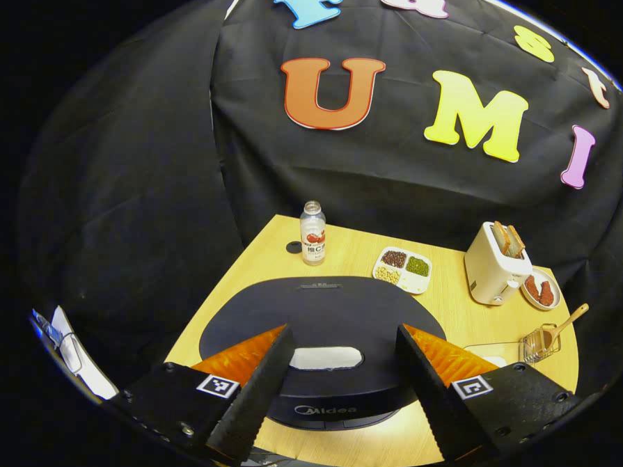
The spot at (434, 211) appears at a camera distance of 641 mm.
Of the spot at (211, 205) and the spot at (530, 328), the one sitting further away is the spot at (211, 205).
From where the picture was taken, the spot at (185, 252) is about 745 mm away.
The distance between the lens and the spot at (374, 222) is 737 mm.
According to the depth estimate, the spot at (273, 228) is 704 mm from the camera.
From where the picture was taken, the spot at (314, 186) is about 722 mm away.
